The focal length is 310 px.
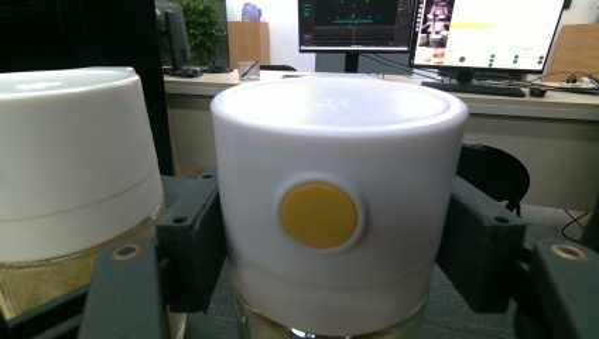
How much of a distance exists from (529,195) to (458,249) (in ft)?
5.428

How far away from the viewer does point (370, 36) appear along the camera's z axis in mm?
1595

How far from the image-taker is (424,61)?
59.59 inches

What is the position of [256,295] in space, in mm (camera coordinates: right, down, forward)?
(-10, 31, 75)

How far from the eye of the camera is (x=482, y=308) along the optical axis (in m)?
0.070

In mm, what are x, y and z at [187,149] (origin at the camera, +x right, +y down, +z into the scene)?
(-627, -109, 1723)

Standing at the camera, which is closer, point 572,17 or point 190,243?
point 190,243

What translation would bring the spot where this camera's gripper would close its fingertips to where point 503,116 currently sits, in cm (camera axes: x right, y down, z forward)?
(85.5, -22.5, 117.0)

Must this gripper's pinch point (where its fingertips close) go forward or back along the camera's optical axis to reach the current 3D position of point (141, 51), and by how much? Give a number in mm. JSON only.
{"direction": "forward", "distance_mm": 1125}

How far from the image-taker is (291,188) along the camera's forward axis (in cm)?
5.8

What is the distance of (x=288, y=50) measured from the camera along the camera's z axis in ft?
13.886

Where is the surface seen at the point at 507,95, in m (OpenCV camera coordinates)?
(0.898, -0.314, 1.305)

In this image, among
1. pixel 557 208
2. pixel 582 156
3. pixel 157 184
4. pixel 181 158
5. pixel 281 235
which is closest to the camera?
pixel 281 235

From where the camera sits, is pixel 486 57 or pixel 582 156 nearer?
pixel 582 156

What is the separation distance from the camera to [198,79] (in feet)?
5.250

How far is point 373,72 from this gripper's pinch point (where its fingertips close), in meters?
1.804

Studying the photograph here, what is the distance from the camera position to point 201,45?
158.95 inches

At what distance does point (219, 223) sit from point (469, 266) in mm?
64

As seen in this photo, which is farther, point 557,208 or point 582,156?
point 557,208

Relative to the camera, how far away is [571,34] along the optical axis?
320.6cm

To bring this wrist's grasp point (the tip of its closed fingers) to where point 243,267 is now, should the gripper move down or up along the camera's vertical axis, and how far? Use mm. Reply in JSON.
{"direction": "down", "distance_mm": 18}

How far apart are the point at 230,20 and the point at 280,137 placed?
4.819 metres

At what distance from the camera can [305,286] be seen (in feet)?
0.218

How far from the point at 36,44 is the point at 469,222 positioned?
1587 mm

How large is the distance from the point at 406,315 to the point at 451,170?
0.038 m

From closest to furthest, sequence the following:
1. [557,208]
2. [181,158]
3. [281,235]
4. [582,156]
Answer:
[281,235]
[582,156]
[557,208]
[181,158]
